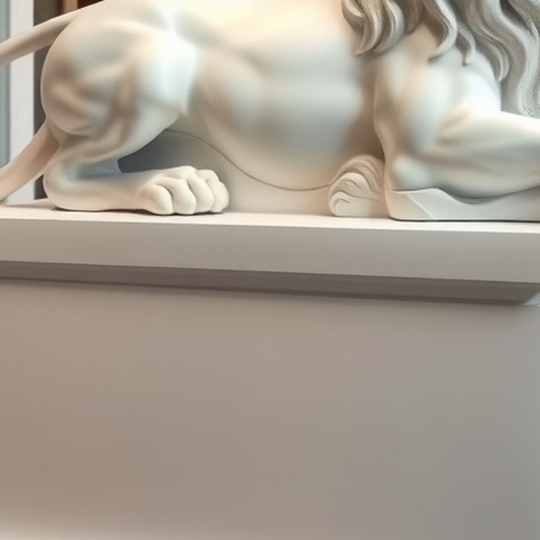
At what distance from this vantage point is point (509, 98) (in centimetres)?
243

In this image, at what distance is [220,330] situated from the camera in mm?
2424

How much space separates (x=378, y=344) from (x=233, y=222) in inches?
14.6

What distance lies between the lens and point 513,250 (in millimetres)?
2145

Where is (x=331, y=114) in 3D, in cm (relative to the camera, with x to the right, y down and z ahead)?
(13, -33, 250)

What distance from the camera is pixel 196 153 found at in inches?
106

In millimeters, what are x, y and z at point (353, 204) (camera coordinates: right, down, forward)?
(172, -135, 2454)

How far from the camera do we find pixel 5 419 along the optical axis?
263 cm

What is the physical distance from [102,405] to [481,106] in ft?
3.26

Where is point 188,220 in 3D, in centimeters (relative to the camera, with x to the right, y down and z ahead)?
(-16, -10, 242)

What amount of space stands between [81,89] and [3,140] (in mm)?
4768

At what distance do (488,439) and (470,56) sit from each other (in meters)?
0.75

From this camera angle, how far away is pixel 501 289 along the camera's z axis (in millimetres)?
2198

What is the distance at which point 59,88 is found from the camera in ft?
8.70

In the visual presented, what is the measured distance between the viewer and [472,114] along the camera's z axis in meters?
2.31

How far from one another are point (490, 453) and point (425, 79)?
73 cm

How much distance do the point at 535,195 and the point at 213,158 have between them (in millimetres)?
743

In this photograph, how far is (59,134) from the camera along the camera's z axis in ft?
8.98
